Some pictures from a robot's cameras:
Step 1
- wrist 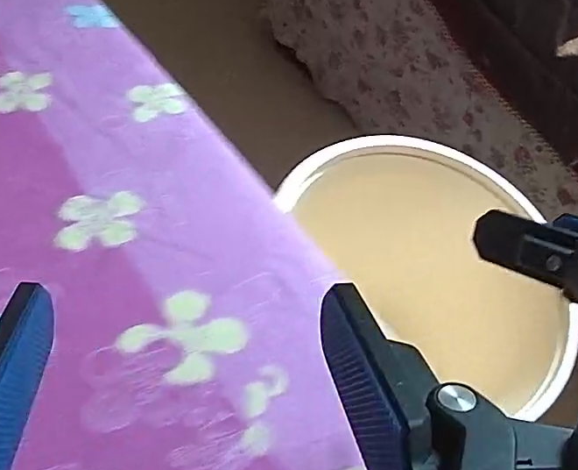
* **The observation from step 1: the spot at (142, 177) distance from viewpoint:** 27 cm
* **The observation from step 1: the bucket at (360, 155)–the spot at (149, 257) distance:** 25 cm
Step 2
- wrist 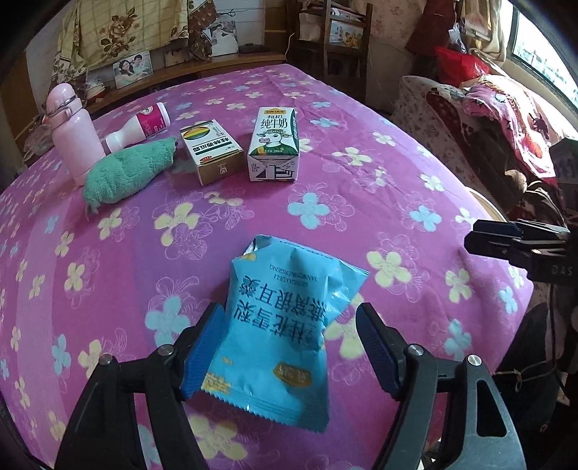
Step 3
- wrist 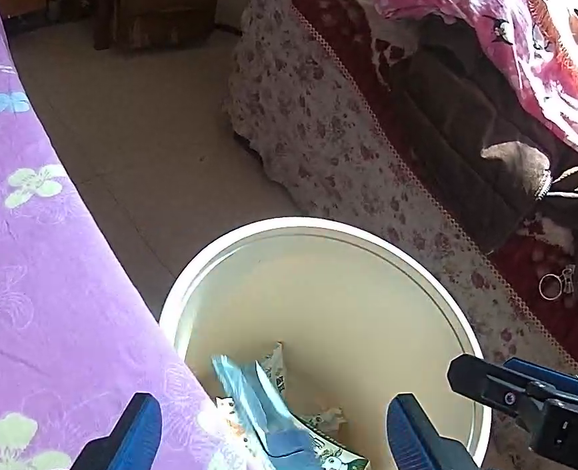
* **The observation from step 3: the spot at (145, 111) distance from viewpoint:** 101 cm
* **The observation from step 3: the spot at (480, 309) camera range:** 56 cm
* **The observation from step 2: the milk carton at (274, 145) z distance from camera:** 19 cm
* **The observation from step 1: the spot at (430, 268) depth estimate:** 54 cm
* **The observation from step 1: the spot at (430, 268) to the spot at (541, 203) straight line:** 25 cm
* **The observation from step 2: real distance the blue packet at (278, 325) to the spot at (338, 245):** 9 cm
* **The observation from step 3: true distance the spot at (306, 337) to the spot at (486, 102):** 39 cm
